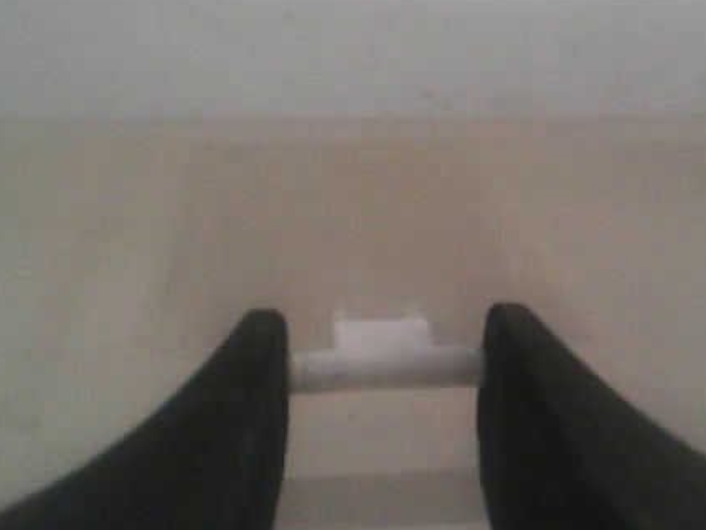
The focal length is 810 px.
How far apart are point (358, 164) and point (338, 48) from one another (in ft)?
0.07

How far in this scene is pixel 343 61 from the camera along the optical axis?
10.2cm

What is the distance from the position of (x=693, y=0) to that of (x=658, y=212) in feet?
0.12

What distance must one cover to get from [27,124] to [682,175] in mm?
95

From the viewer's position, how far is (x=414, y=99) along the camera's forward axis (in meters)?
0.10

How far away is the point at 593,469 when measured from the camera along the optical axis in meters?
0.08

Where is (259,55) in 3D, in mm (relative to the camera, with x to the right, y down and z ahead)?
(-12, -26, 101)

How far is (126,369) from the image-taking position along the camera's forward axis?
0.14 meters

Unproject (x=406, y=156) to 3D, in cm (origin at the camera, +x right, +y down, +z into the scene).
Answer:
(0.8, -1.6, 11.5)

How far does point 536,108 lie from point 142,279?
2.60 inches

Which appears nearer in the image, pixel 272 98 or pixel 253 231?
pixel 272 98

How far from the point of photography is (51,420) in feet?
0.46

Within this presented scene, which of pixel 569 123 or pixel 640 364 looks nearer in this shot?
pixel 569 123

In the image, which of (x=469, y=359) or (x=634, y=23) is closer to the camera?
(x=634, y=23)

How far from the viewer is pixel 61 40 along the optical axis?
0.10m

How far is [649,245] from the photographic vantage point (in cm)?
13.1

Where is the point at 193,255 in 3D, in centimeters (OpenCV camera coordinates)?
(-2.5, -0.2, 12.8)

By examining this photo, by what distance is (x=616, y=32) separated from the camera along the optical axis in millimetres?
105

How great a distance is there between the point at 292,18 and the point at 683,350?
0.295 ft

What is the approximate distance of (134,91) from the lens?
10.0cm

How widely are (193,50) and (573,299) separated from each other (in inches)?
2.93
